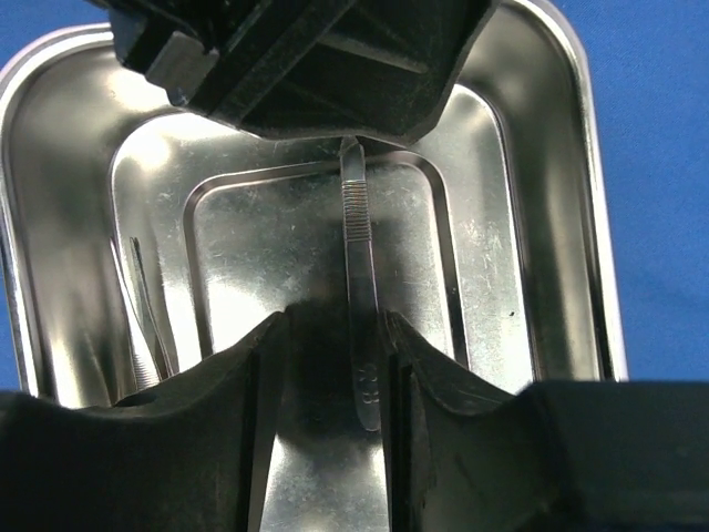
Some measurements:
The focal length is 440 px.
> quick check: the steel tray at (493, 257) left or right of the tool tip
right
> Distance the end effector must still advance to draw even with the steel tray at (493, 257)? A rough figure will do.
2 centimeters
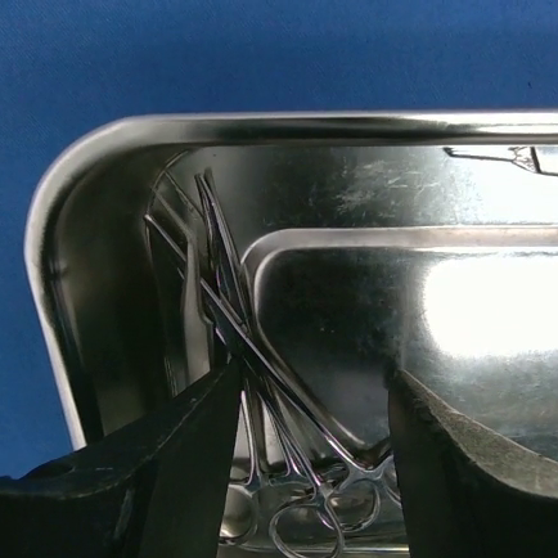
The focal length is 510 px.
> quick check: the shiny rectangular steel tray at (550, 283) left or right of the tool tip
right
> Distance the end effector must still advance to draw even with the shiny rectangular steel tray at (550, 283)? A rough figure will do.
2 centimeters
